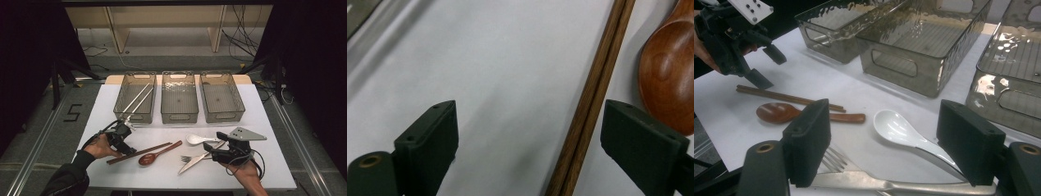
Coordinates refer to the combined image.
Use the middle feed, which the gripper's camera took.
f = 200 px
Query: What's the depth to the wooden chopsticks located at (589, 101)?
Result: 12.7 cm.
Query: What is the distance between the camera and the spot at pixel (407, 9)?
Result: 12.7 cm.
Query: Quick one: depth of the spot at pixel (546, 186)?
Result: 12.8 cm.
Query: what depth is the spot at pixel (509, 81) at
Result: 12.8 cm.
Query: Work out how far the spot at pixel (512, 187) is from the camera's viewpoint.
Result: 12.7 cm.
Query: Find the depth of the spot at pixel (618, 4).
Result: 12.6 cm.
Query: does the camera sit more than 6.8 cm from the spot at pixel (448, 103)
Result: Yes.
